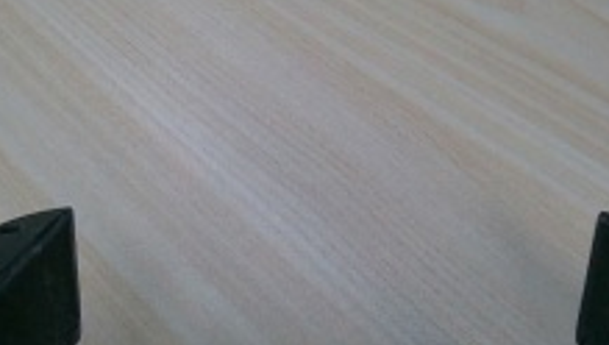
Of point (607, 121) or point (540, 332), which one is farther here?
point (607, 121)

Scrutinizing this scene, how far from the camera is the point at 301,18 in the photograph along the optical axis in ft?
0.551

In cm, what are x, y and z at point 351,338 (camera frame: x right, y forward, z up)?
(0.9, 12.2, -3.4)

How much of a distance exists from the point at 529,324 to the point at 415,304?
2.4 cm

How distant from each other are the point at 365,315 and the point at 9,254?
73 millimetres

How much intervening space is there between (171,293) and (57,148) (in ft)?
0.153

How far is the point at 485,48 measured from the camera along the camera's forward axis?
6.57 inches

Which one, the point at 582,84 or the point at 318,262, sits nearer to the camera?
the point at 318,262

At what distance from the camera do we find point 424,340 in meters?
0.123

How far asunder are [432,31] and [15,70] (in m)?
0.111

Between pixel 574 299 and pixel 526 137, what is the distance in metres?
0.042

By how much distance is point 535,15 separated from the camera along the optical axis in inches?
6.90

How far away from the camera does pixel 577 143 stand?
15.2cm

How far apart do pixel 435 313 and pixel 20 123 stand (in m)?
0.106

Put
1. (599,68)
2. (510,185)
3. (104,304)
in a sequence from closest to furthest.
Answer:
(104,304), (510,185), (599,68)

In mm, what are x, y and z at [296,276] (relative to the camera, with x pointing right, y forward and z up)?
(-2, 128, -22)

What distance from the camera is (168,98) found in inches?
5.91

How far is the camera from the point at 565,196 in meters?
0.144

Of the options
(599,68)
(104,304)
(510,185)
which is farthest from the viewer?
(599,68)

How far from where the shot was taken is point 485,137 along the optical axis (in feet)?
0.495

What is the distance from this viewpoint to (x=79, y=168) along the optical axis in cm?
13.8

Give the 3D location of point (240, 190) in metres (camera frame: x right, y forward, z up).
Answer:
(-0.015, 0.138, -0.004)
